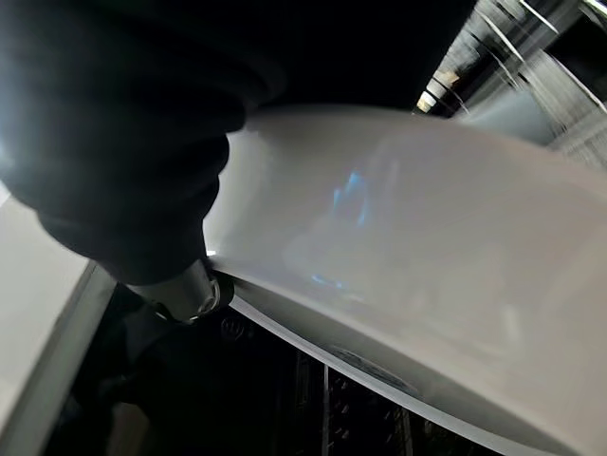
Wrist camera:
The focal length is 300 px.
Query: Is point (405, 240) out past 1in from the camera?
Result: Yes.
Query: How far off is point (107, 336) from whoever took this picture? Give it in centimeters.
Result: That's 13.0cm.
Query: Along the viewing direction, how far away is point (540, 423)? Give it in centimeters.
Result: 6.5cm from the camera.
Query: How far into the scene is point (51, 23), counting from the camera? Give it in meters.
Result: Estimated at 0.039m.
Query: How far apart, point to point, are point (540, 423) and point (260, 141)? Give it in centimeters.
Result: approx 9.4cm
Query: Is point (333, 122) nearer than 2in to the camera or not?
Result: No.
